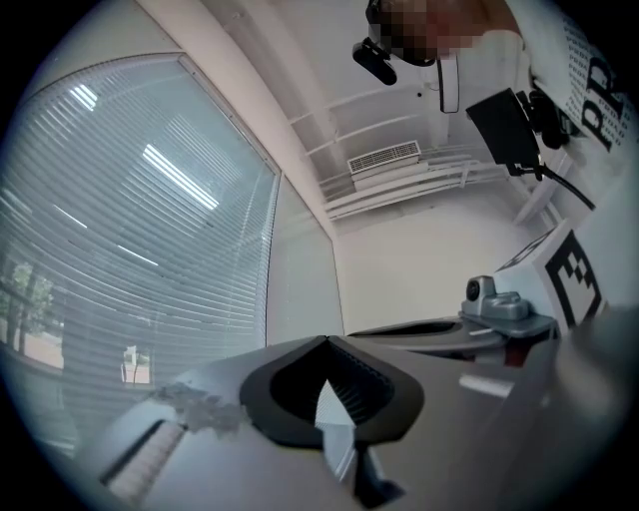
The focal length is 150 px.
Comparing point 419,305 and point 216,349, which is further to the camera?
point 419,305

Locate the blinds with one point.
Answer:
[140,250]

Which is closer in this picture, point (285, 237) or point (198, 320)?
point (198, 320)

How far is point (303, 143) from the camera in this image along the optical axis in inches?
74.70

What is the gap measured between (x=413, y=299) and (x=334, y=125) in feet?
8.085

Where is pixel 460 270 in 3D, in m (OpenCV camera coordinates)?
(1.787, 0.198, 1.534)

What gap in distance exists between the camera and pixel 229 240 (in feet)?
1.787

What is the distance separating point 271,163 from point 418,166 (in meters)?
1.862

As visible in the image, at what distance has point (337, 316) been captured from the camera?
155.2 centimetres

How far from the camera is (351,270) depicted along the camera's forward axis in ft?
6.623

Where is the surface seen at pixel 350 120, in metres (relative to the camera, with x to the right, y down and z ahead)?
(0.388, -1.814, 1.598)

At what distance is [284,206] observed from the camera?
1.043 meters

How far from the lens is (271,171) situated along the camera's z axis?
974 millimetres

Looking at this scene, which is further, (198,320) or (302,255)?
(302,255)

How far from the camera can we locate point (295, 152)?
5.030 ft

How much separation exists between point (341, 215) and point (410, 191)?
104.8 cm

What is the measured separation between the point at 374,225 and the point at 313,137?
159.5cm

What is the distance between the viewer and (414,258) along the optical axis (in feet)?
5.943
